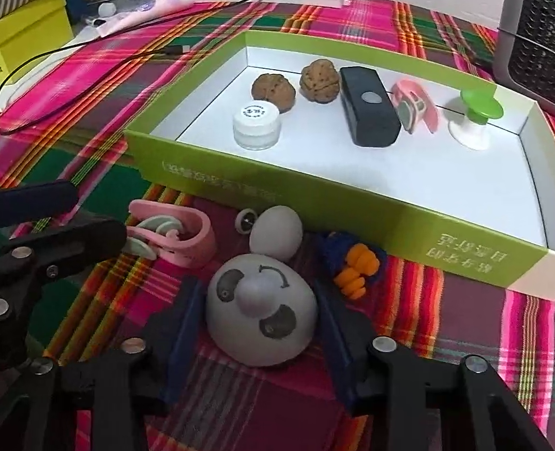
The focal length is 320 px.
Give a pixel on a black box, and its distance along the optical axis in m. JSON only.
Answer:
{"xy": [369, 106], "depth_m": 0.169}

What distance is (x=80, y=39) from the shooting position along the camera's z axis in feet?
1.154

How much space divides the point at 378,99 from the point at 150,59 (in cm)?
22.4

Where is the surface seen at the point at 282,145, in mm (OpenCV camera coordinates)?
(3, -46, 180)

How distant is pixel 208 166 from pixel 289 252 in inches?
1.97

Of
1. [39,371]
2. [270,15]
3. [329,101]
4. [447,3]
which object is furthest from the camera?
[447,3]

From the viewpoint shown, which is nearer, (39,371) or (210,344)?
(39,371)

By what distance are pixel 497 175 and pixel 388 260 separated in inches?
4.19

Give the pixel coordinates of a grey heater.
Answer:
(550, 44)

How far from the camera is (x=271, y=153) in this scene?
17.7cm

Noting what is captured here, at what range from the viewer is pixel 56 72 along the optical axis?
10.95 inches

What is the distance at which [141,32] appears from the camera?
12.63 inches

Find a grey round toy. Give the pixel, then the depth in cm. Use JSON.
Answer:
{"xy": [260, 313], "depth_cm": 10.3}

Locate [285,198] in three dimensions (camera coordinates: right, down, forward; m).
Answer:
(0.003, -0.011, 0.131)

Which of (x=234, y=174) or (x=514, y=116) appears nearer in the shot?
(x=234, y=174)

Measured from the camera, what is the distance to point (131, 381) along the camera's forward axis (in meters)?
0.065

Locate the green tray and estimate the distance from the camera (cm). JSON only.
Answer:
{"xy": [309, 189], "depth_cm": 12.2}

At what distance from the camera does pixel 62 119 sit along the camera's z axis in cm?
21.3

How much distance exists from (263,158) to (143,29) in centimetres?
31.1

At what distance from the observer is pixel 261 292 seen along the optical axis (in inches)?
4.13

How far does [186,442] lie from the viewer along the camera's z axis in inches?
3.69

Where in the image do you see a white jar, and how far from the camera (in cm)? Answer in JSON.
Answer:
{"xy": [256, 124], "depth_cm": 16.3}
